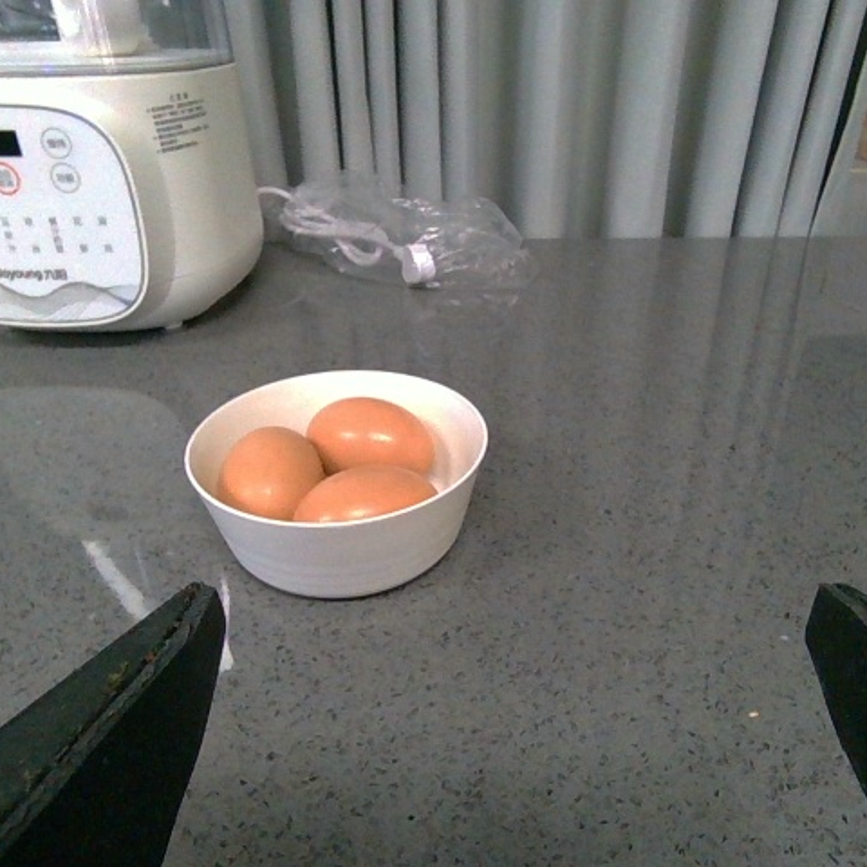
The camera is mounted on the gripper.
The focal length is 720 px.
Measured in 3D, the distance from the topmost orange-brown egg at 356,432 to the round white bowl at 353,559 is 70 millimetres.
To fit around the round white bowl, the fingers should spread 103 millimetres.
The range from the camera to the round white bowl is 247 millimetres.
